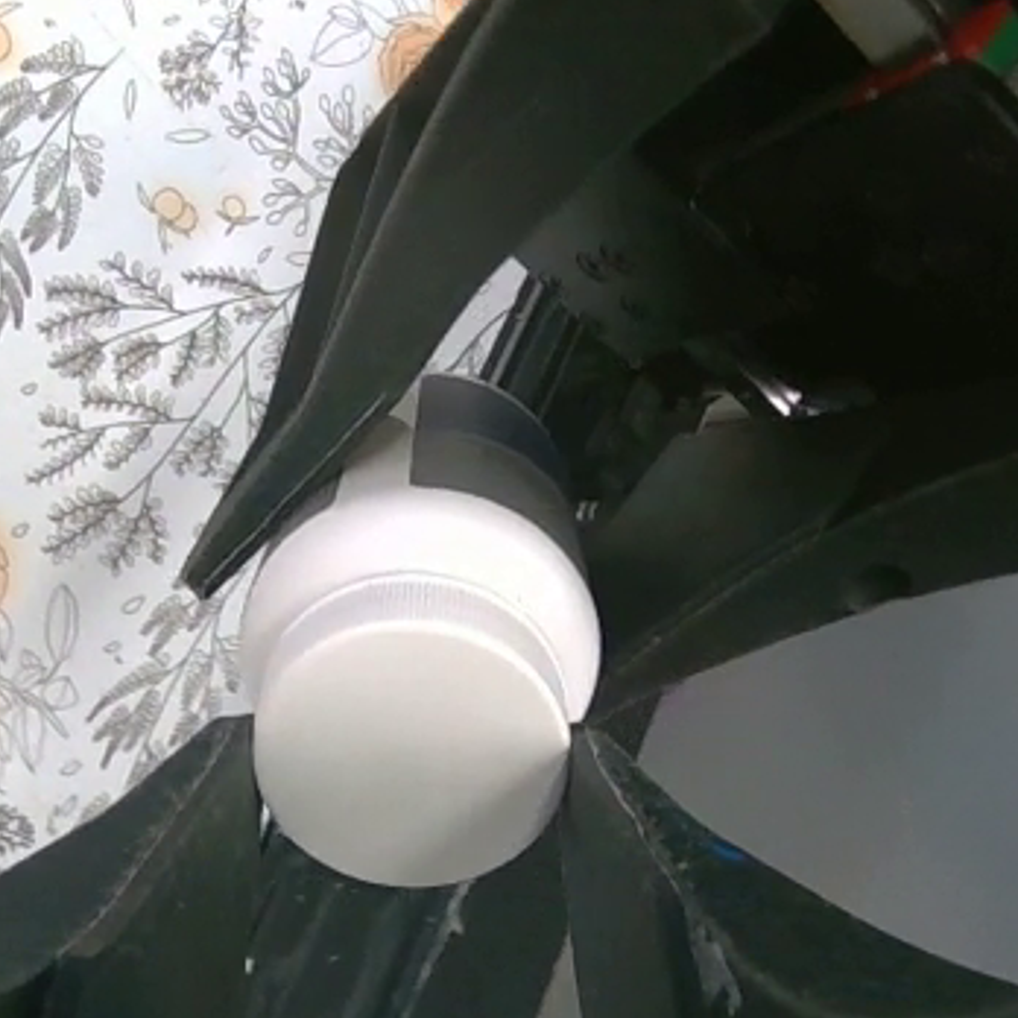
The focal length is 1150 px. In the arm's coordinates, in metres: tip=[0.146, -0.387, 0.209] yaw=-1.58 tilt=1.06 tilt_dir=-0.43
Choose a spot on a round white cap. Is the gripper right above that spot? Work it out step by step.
Round white cap: pixel (408, 697)
Going straight down, the gripper lands at: (411, 751)
Offset right in the picture: about -0.009 m
Offset up in the picture: about 0.008 m
Picture right, in the arm's axes = (cos(yaw), sin(yaw)) = (cos(-1.58), sin(-1.58)) = (-0.009, -1.000)
Picture up, in the arm's axes = (-sin(yaw), cos(yaw)) = (1.000, -0.009)
Move = offset right * picture right + offset up * picture up = -0.009 * (-0.009, -1.000) + 0.008 * (1.000, -0.009) = (0.008, 0.009) m
Target = tip + move = (0.146, -0.387) + (0.008, 0.009) = (0.154, -0.378) m
Distance to move = sqrt(0.008^2 + 0.009^2) = 0.012 m
Lined up (within 0.02 m)? 0.012 < 0.02, so yes
